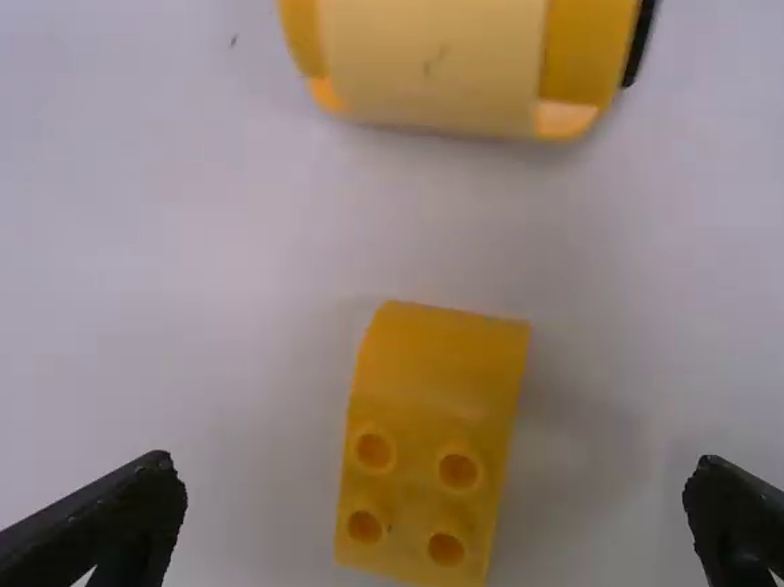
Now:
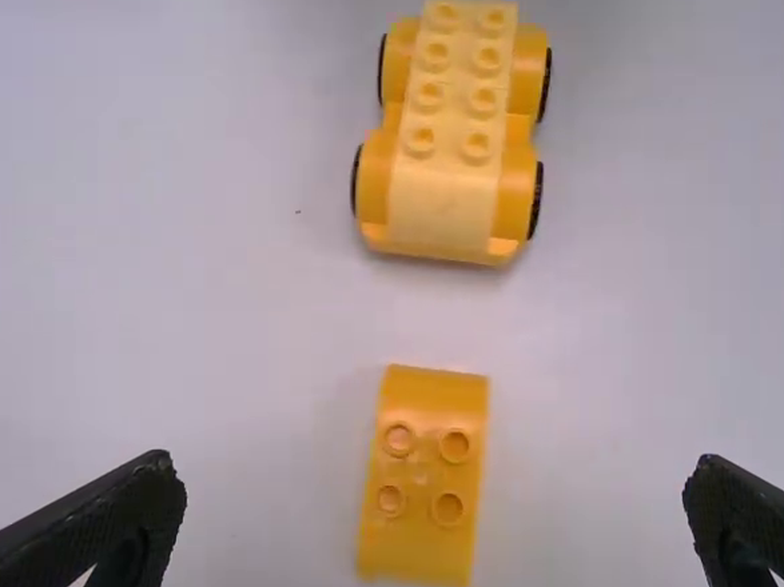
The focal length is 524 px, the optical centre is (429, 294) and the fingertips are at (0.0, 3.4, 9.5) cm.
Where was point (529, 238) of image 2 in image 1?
[624, 86]
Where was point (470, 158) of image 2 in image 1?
out of view
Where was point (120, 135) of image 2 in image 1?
out of view
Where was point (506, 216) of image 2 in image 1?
[569, 60]
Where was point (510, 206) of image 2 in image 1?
[579, 32]
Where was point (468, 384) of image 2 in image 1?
[492, 339]
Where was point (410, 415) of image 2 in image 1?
[401, 403]
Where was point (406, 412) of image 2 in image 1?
[395, 398]
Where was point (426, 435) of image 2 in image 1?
[423, 433]
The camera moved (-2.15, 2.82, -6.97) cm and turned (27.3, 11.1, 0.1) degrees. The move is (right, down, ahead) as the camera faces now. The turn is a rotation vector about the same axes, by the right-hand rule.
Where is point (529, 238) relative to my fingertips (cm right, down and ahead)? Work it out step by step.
Match in image 1: (624, 86)
Lens distortion: small
Without the rotation = (624, 86) rotated by (-27.3, -11.1, -0.1) degrees = (505, 350)
Parallax in y = 350 - 238 = 112 px
Pixels from centre = 350 - 294 = 56 px
Depth = (focal length * move down - pixels from centre * move ahead) / parallax = (524 * 2.82 - 56 * (-6.97)) / 112 = (1477.68 - (-390.32)) / 112 = 1868 / 112 = 16.7 cm
Right of the camera = (x - centre x) * depth / focal length = (529 - 429) * 16.7 / 524 = 3.2 cm
Down from the camera = (y - centre y) * depth / focal length = (238 - 294) * 16.7 / 524 = -1.8 cm
From the fingertips = (right, down, depth) - fingertips = (3.2, -1.8, 16.7) - (0.0, 3.4, 9.5) = (3.2, -5.2, 7.2) cm
Is that point where the fingertips would close? no
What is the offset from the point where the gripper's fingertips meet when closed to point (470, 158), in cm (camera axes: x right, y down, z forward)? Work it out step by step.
Match in image 1: out of view, so can't triangulate
Depth by eye: about 15.1 cm
Right of the camera = (x - centre x) * depth / focal length = (470 - 429) * 15.1 / 524 = 1.2 cm
Down from the camera = (y - centre y) * depth / focal length = (158 - 294) * 15.1 / 524 = -3.9 cm
From the fingertips = (right, down, depth) - fingertips = (1.2, -3.9, 15.1) - (0.0, 3.4, 9.5) = (1.2, -7.3, 5.6) cm
Is that point where the fingertips would close? no
